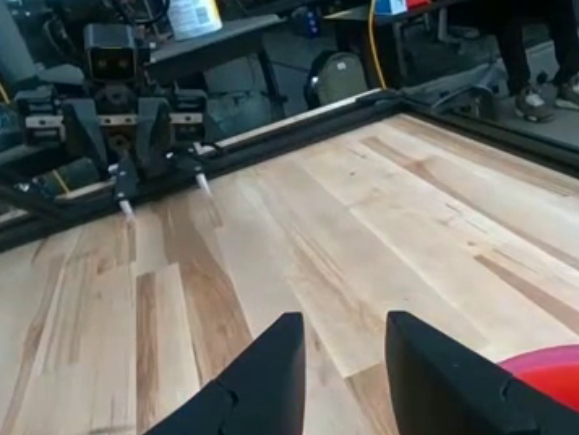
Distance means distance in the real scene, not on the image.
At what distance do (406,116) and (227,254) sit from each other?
0.399 m

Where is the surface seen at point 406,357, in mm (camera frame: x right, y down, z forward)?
(20, 24, 87)

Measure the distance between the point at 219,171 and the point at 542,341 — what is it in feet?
1.758

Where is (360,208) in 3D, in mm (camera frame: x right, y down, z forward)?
(74, -9, 540)

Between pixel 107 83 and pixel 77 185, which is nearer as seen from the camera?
pixel 107 83

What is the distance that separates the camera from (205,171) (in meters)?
0.753

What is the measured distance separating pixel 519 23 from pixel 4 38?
338.8 cm

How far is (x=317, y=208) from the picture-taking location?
57.0cm

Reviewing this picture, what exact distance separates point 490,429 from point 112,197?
0.726m

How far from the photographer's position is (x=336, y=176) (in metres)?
0.643

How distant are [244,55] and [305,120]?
54.5 centimetres

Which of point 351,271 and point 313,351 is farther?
point 351,271

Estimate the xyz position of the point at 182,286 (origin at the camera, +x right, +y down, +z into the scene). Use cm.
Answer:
(-10.0, 6.5, 49.3)

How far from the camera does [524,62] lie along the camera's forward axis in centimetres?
351.3

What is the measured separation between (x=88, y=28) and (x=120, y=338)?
0.984 feet

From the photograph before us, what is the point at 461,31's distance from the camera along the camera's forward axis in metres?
3.689

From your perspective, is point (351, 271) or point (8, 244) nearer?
point (351, 271)

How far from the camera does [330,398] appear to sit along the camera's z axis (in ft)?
1.032

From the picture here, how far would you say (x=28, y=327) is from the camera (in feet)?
1.640

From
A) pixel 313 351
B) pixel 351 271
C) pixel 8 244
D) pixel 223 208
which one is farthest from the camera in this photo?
pixel 8 244

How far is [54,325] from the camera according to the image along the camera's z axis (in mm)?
490

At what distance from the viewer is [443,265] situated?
409 mm

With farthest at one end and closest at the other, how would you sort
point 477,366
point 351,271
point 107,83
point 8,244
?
1. point 8,244
2. point 107,83
3. point 351,271
4. point 477,366
